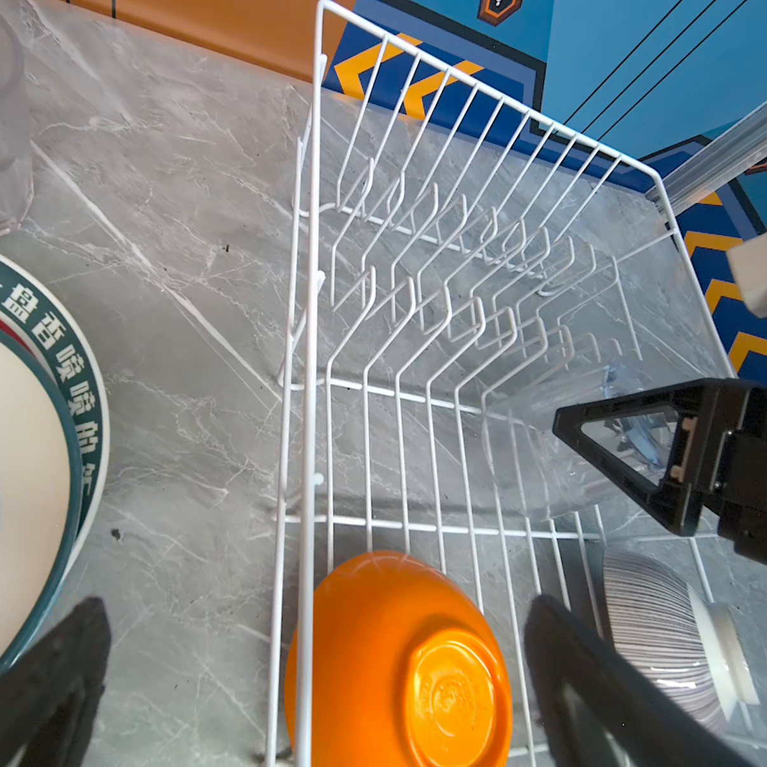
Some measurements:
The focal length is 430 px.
jaw alignment to the grey-striped bowl at (652, 630)	19.6 centimeters to the right, 14.9 centimeters down
lateral correction for the orange bowl at (399, 664)	Right
the orange bowl at (399, 664) up/down from approach axis (gripper frame)	9.4 centimeters down
distance camera to the orange bowl at (399, 664)	18.0 centimeters
remaining stroke from the fingertips to the grey-striped bowl at (652, 630)	9.8 centimeters
